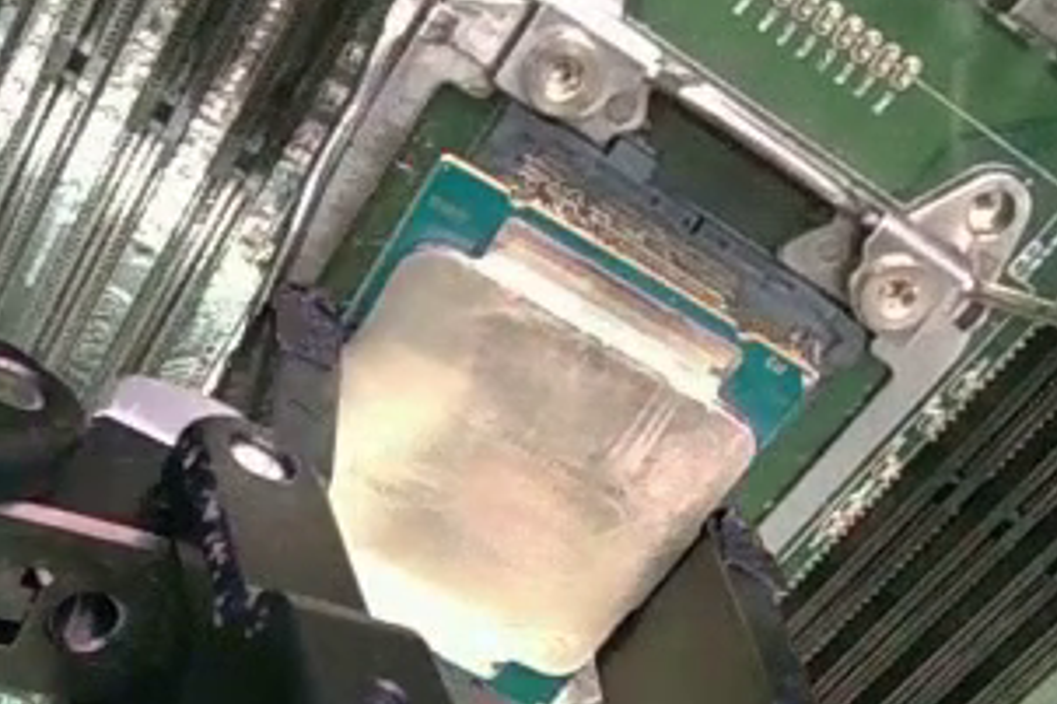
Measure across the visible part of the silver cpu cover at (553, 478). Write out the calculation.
True span ≈ 4.1 cm
Edges: (343, 356), (678, 552)
Apparent span = sqrt((678 - 343)^2 + (552 - 356)^2) = 388 px
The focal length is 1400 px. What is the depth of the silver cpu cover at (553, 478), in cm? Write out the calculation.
Distance = focal length * true span / apparent span = 1400 * 4.1 / 388 = 14.8 cm
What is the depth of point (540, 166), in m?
0.152
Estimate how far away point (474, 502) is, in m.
0.145
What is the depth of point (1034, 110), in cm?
15.1
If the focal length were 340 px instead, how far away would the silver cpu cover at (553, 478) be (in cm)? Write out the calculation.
Distance = focal length * true span / apparent span = 340 * 4.1 / 388 = 3.6 cm
